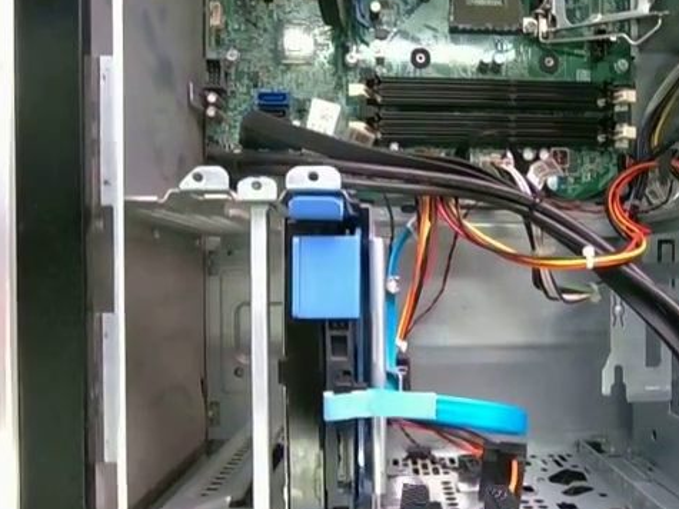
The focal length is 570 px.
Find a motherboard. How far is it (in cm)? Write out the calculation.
Pixel: (386, 42)
Endpoints: (208, 63), (632, 68)
Size in pixels = √((632 - 208)² + (68 - 63)²) = 424 px
Real size ≈ 24.1 cm
Distance from the camera = focal length · real size / size in pixels = 570 · 24.1 / 424 = 32.4 cm
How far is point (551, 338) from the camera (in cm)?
34.7
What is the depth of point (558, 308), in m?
0.348
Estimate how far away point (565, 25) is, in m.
0.320
